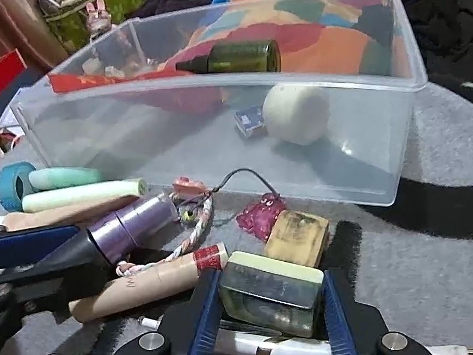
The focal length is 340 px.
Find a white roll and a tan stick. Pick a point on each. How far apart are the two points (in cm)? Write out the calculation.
White roll: at (295, 113), depth ≈ 14.0 cm
Tan stick: at (149, 286), depth ≈ 13.8 cm
Difference across the image ≈ 9.8 cm
Depth difference = 14.0 - 13.8 = 0.2 cm
Straight-line distance = √(difference across the image² + depth difference²) = √(9.8² + 0.2²) = 9.8 cm
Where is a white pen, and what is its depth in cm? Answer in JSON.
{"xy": [275, 349], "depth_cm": 11.4}
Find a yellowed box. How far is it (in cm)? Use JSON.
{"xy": [297, 238], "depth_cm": 14.8}
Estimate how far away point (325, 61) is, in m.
0.27
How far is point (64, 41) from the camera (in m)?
1.56
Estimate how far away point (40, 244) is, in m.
0.14
